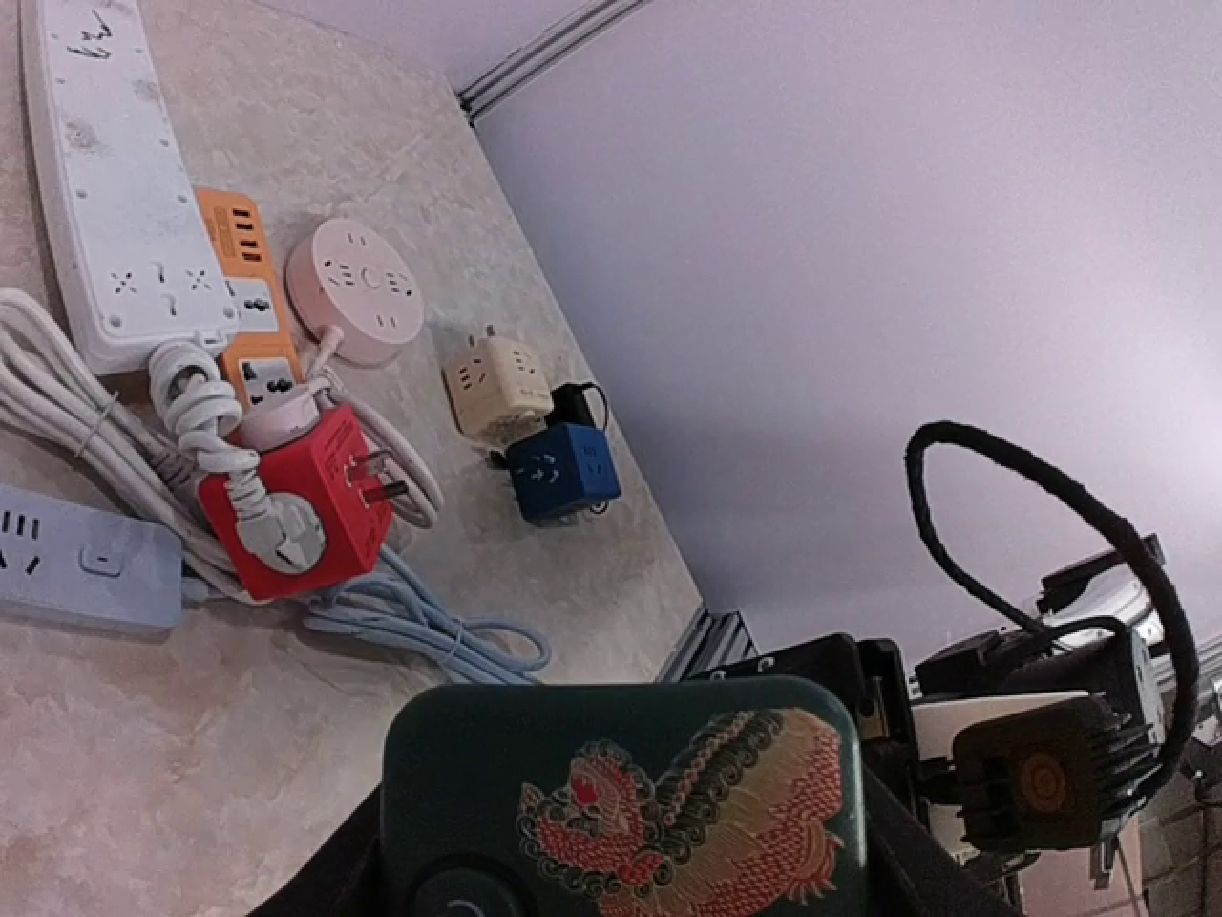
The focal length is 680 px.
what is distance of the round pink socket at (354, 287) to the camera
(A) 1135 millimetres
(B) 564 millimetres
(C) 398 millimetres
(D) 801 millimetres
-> (C) 398 millimetres
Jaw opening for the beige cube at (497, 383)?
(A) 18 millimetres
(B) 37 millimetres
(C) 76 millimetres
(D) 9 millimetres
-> (C) 76 millimetres
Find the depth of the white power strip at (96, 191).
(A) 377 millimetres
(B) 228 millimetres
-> (B) 228 millimetres
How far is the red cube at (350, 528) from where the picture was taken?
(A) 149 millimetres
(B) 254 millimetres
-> (B) 254 millimetres
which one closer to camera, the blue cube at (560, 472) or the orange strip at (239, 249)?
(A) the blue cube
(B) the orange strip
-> (B) the orange strip
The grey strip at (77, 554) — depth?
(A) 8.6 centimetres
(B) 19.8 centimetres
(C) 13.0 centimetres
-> (B) 19.8 centimetres
